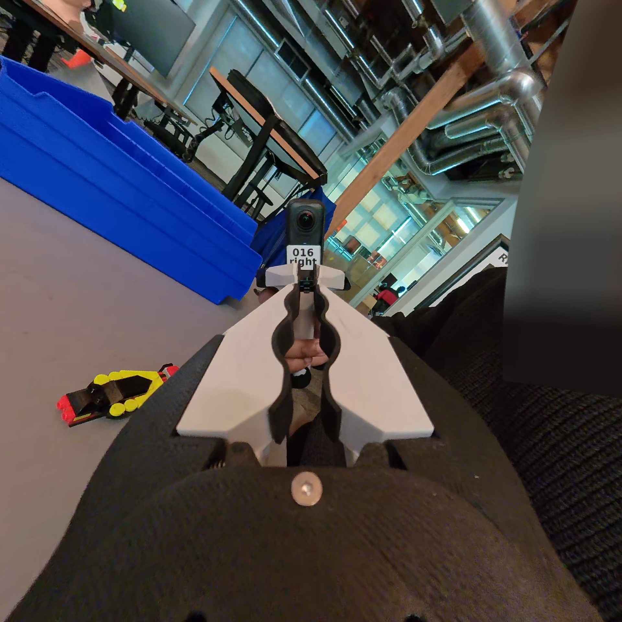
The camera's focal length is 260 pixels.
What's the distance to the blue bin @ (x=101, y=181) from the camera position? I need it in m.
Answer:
0.278
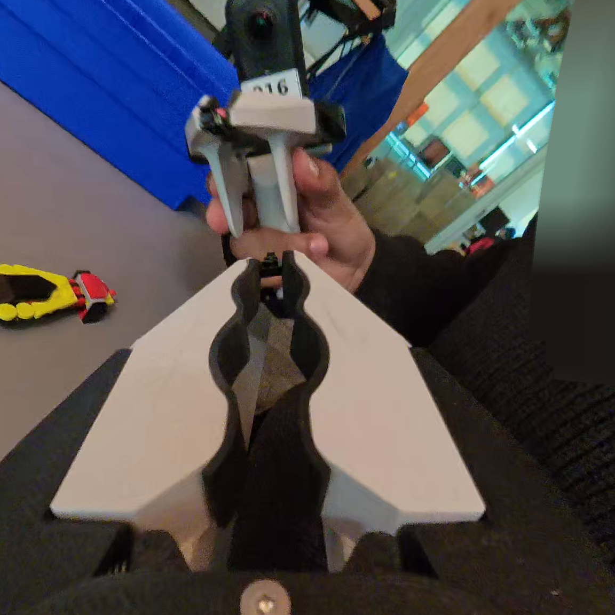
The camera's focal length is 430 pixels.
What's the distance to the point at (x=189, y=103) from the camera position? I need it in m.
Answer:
0.333
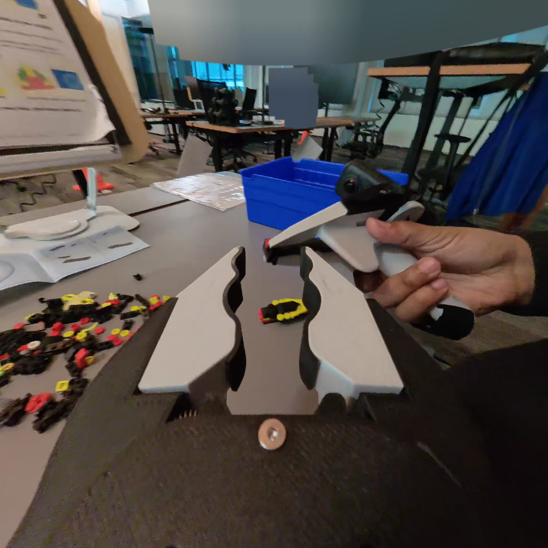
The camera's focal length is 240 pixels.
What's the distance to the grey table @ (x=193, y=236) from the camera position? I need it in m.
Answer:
0.450
